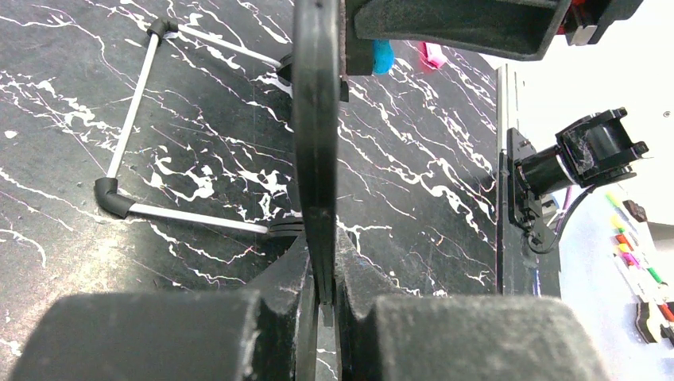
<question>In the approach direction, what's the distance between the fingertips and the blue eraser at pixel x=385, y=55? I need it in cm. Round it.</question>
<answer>8 cm</answer>
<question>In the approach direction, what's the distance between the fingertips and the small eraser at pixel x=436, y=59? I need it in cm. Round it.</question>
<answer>39 cm</answer>
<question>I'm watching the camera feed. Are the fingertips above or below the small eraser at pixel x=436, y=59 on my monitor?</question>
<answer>below</answer>
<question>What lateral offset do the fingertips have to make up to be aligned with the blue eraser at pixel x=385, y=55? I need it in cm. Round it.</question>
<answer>right: 3 cm</answer>
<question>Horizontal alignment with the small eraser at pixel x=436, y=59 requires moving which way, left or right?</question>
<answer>right</answer>
